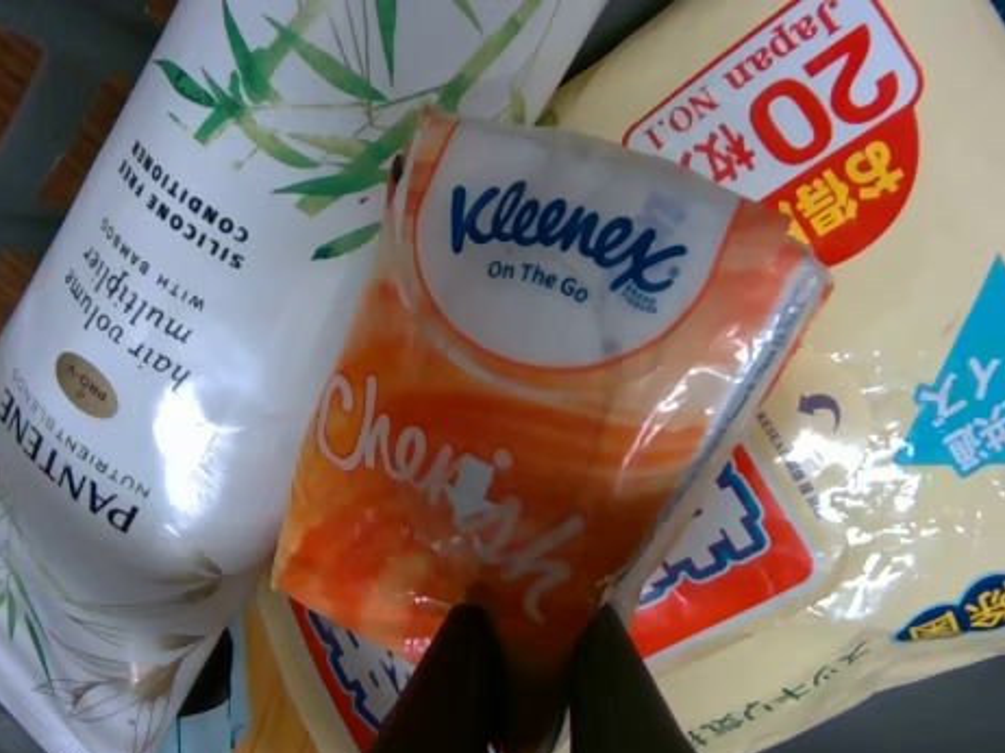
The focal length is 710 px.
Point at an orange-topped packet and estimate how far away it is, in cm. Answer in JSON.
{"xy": [592, 297], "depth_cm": 7.3}
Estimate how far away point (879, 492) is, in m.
0.10
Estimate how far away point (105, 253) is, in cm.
10.3
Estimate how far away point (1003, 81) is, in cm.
9.7
